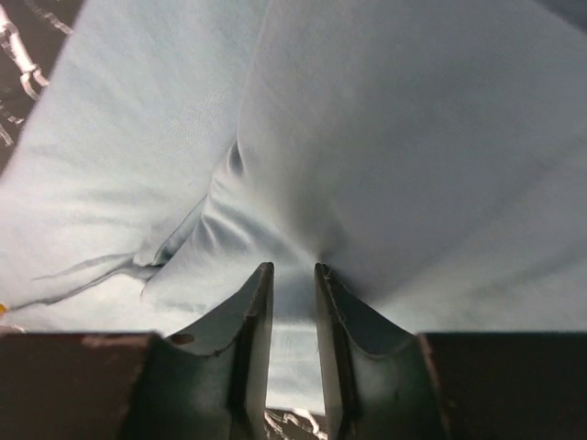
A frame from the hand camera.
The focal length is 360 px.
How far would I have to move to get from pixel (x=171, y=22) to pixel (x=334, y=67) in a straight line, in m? The distance from pixel (x=171, y=22) to pixel (x=334, y=67) is 0.065 metres.
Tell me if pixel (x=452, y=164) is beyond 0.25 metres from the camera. no
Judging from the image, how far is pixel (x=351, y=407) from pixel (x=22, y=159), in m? Pixel (x=22, y=159) lies at a distance from pixel (x=351, y=407) of about 0.272 metres.
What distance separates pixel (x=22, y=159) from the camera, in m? The range from the camera to pixel (x=22, y=159) is 0.240 metres.
